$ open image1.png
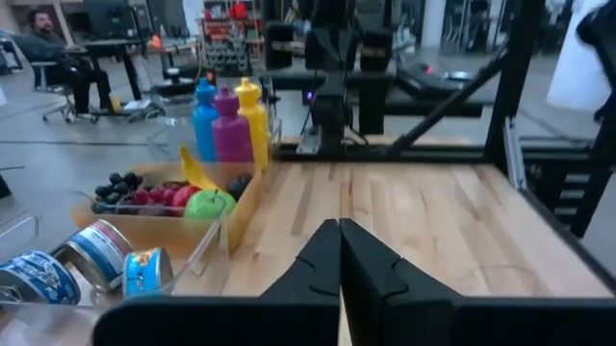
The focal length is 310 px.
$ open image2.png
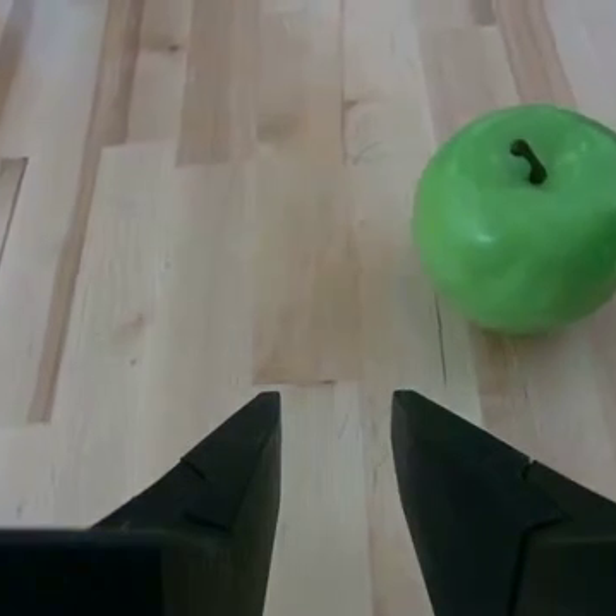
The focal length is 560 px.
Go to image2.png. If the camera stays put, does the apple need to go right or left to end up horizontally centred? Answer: left
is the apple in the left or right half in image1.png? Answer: left
